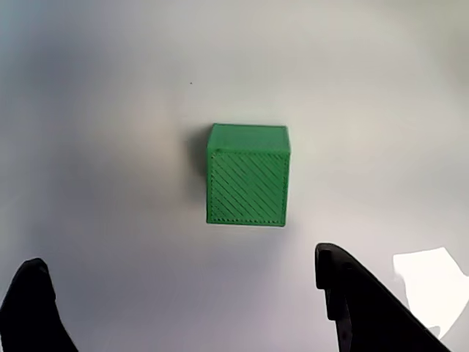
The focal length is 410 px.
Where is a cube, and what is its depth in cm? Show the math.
Pixel: (248, 155)
Edges: (207, 173), (288, 176)
Size in pixels = sqrt((288 - 207)^2 + (176 - 173)^2) = 81 px
Actual size: about 2.0 cm
Distance from the camera = focal length * actual size / size in pixels = 410 * 2.0 / 81 = 10.1 cm
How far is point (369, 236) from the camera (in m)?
0.133
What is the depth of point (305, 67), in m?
0.114
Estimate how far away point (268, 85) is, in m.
0.117
